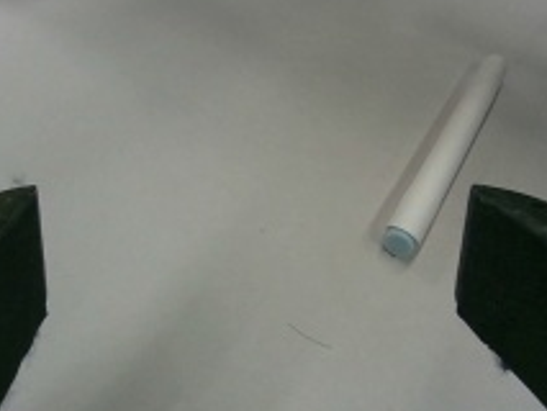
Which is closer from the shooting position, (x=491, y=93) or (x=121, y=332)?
(x=121, y=332)

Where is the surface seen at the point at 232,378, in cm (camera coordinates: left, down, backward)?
(1.2, 4.8, -15.6)

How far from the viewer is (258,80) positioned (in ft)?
0.787

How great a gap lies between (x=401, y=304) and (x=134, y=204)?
94 mm

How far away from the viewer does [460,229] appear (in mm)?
222

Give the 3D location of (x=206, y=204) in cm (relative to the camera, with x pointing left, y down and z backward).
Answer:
(2.3, -0.1, -19.0)

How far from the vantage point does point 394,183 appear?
0.227m

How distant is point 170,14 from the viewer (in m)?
0.250

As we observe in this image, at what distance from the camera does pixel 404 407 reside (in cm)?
16.9

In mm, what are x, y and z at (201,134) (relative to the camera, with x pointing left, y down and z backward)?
(28, -27, -209)

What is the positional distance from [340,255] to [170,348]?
0.226ft

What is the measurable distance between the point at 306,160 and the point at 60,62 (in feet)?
0.341

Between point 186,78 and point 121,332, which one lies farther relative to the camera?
point 186,78

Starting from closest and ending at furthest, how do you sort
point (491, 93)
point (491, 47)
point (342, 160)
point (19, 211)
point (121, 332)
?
point (19, 211) < point (121, 332) < point (342, 160) < point (491, 93) < point (491, 47)

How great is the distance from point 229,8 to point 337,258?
142 millimetres

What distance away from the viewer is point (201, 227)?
18.4 cm

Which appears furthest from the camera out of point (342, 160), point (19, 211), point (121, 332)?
point (342, 160)

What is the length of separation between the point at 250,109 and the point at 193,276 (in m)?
0.084

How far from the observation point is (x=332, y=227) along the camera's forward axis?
0.663 ft

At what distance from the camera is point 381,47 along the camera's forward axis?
0.286 meters

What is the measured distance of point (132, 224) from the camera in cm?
17.6

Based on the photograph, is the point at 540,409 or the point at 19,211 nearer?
the point at 19,211

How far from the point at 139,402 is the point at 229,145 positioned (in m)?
0.101
